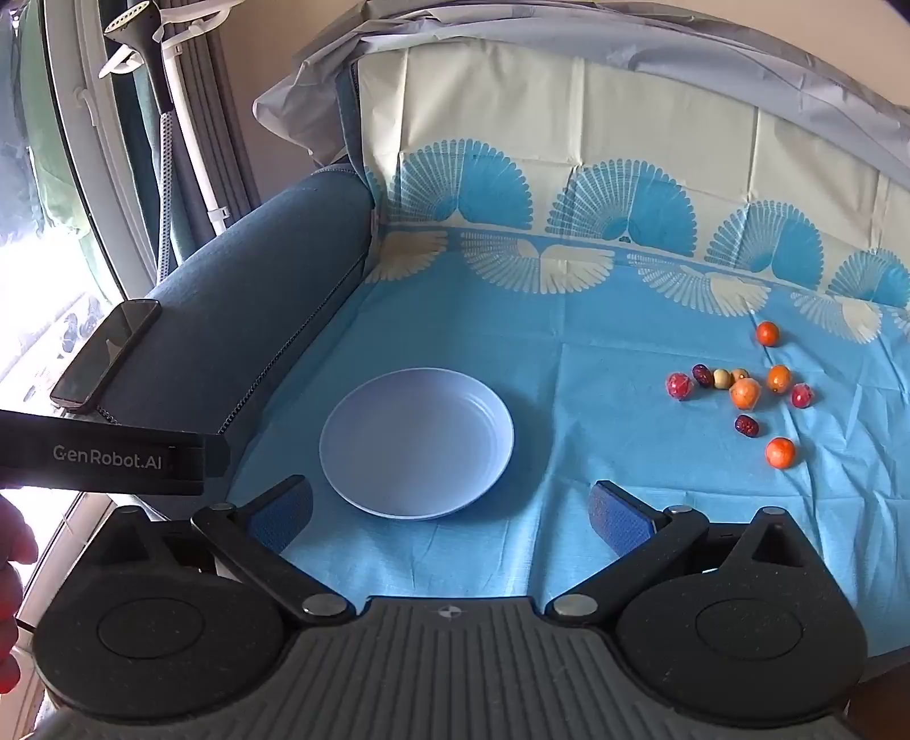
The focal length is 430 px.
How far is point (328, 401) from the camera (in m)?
0.482
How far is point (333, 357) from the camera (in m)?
0.540
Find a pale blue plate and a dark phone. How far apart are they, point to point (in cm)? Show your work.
Pale blue plate: pixel (418, 443), depth: about 43.6 cm
Dark phone: pixel (108, 345), depth: about 33.7 cm
Offset across the image: about 33.8 cm
Depth offset = 43.6 - 33.7 = 9.9 cm
Total distance = sqrt(offset across the image^2 + depth offset^2) = sqrt(33.8^2 + 9.9^2) = 35.2 cm
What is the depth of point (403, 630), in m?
0.052
